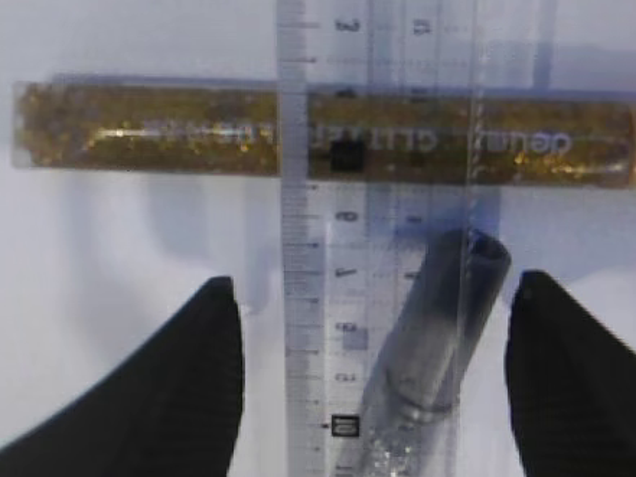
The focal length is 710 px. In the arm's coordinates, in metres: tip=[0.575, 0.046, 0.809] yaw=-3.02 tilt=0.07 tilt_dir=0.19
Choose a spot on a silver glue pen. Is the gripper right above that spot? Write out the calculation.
Silver glue pen: at (426, 368)
Spot straight below the gripper: (371, 294)
Offset right in the picture ~ 0.010 m
Offset up in the picture ~ -0.014 m
Picture right, in the arm's axes = (cos(yaw), sin(yaw)) = (cos(-3.02), sin(-3.02)) = (-0.993, -0.121)
Picture up, in the arm's axes = (-sin(yaw), cos(yaw)) = (0.121, -0.993)
Move = offset right * picture right + offset up * picture up = 0.010 * (-0.993, -0.121) + (-0.014) * (0.121, -0.993) = (-0.012, 0.013) m
Target = tip + move = (0.575, 0.046) + (-0.012, 0.013) = (0.563, 0.059) m
Distance to move = sqrt((-0.012)**2 + 0.013**2) = 0.018 m
Lined up (within 0.02 m)? 0.018 < 0.02, so yes
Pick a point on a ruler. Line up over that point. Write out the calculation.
Ruler: at (390, 43)
Spot straight below the gripper: (371, 294)
Offset right in the picture ~ 0.003 m
Offset up in the picture ~ 0.044 m
Picture right, in the arm's axes = (cos(yaw), sin(yaw)) = (cos(-3.02), sin(-3.02)) = (-0.993, -0.121)
Picture up, in the arm's axes = (-sin(yaw), cos(yaw)) = (0.121, -0.993)
Move = offset right * picture right + offset up * picture up = 0.003 * (-0.993, -0.121) + 0.044 * (0.121, -0.993) = (0.002, -0.044) m
Target = tip + move = (0.575, 0.046) + (0.002, -0.044) = (0.577, 0.002) m
Distance to move = sqrt(0.002**2 + (-0.044)**2) = 0.044 m
Lined up before moving (within 0.02 m)? 0.044 >= 0.02, so no
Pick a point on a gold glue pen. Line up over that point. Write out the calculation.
Gold glue pen: at (348, 133)
Spot straight below the gripper: (371, 294)
Offset right in the picture ~ -0.003 m
Offset up in the picture ~ 0.030 m
Picture right, in the arm's axes = (cos(yaw), sin(yaw)) = (cos(-3.02), sin(-3.02)) = (-0.993, -0.121)
Picture up, in the arm's axes = (-sin(yaw), cos(yaw)) = (0.121, -0.993)
Move = offset right * picture right + offset up * picture up = -0.003 * (-0.993, -0.121) + 0.030 * (0.121, -0.993) = (0.007, -0.029) m
Target = tip + move = (0.575, 0.046) + (0.007, -0.029) = (0.582, 0.017) m
Distance to move = sqrt(0.007**2 + (-0.029)**2) = 0.030 m
Lined up before moving (within 0.02 m)? 0.030 >= 0.02, so no
